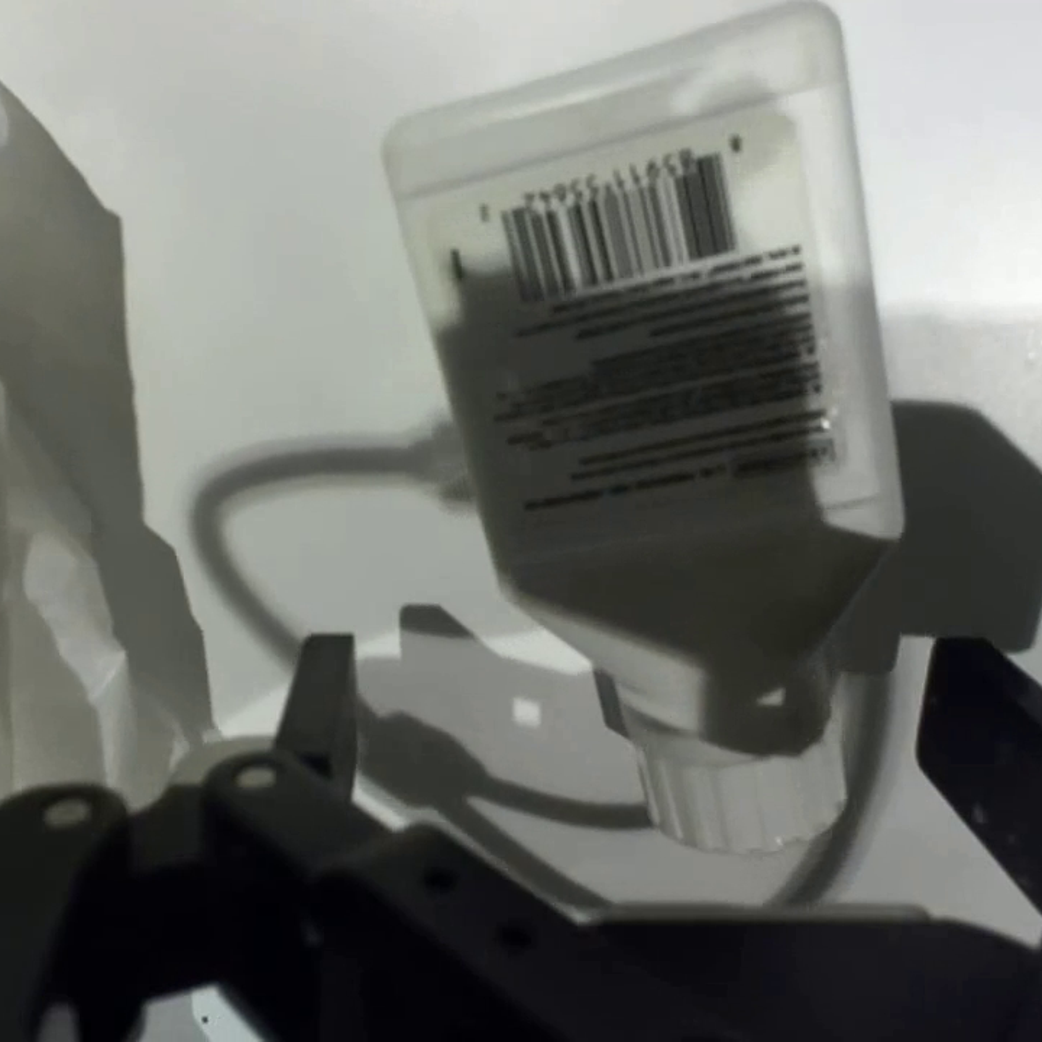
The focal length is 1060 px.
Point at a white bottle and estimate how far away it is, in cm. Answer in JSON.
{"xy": [628, 197], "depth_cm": 12.7}
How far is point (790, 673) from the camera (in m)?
0.151
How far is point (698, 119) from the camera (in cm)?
12.3
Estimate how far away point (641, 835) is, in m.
0.207
